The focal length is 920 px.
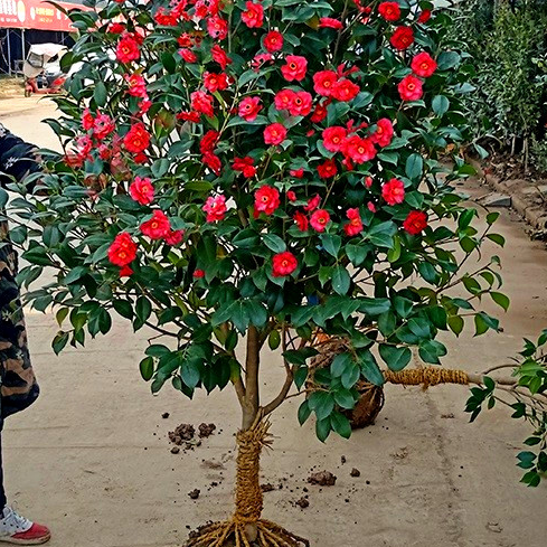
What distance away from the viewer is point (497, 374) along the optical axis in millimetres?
4557

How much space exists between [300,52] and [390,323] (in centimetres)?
65

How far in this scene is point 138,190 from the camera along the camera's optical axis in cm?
205

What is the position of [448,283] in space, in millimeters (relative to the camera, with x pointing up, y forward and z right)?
(-24, 2286, 431)

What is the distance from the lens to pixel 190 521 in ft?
10.6

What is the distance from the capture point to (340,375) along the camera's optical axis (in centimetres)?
206

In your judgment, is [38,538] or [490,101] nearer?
[38,538]

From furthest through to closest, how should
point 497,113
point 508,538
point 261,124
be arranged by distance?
point 497,113, point 508,538, point 261,124

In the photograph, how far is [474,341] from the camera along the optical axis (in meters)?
5.04

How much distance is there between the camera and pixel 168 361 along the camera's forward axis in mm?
2153

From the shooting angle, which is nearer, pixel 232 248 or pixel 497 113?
pixel 232 248

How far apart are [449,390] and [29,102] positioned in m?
23.9

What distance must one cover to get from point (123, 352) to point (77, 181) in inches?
115

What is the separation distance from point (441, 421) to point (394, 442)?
319mm

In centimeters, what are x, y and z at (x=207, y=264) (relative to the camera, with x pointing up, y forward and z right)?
(2, 208, -15)

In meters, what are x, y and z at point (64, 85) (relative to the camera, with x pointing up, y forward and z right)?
(0.48, 2.36, -0.54)

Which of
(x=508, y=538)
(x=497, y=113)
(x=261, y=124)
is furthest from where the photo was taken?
(x=497, y=113)

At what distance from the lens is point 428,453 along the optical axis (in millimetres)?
3732

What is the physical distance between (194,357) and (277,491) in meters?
1.43

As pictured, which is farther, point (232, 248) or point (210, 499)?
point (210, 499)

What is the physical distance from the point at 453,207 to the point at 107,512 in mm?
1823

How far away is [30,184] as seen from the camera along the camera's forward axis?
94.3 inches

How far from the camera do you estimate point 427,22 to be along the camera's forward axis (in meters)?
2.19
